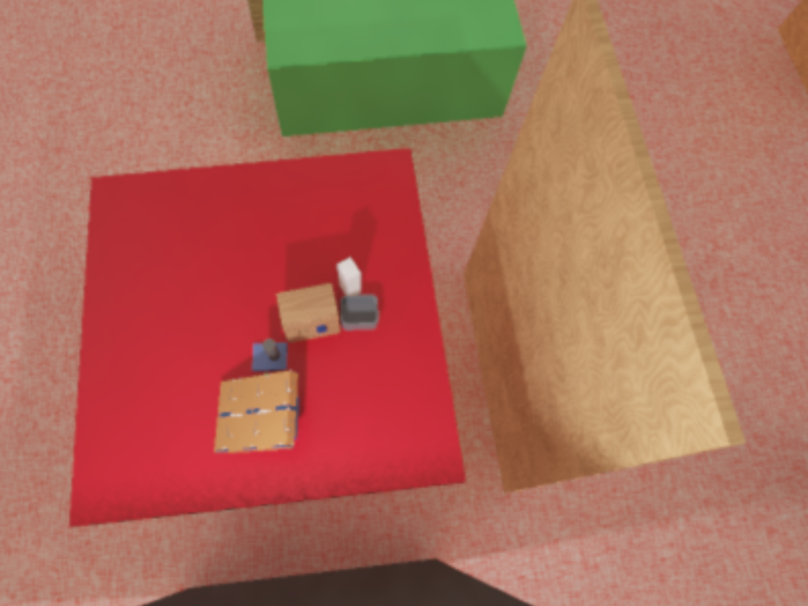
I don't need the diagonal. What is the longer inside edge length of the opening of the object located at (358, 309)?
0.07 m.
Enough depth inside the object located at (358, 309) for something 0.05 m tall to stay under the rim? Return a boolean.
False
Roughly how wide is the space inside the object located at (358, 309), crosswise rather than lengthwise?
0.06 m.
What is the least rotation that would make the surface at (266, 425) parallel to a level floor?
32°.
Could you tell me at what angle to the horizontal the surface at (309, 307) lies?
0°.
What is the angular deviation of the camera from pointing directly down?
22°.
